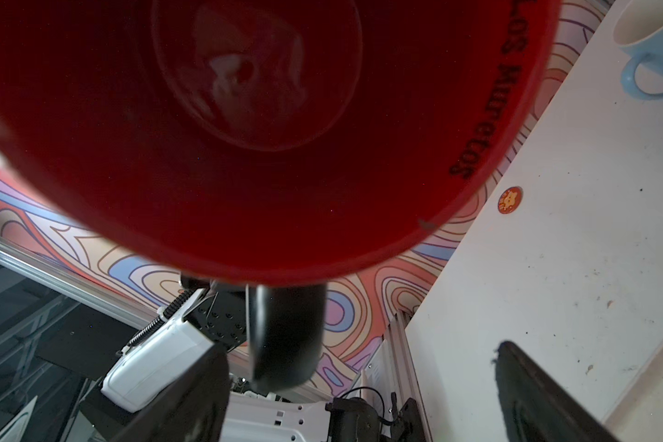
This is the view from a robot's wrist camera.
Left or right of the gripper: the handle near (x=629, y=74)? right
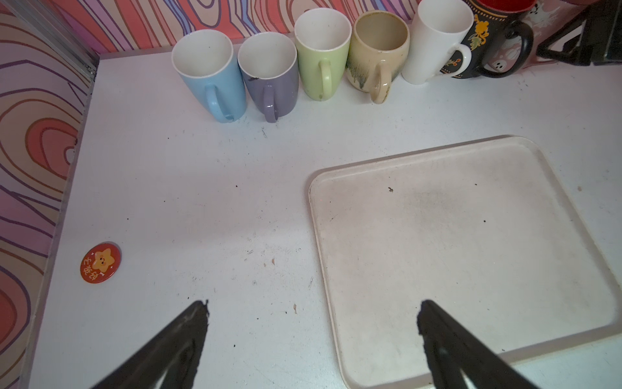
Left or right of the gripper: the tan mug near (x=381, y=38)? right
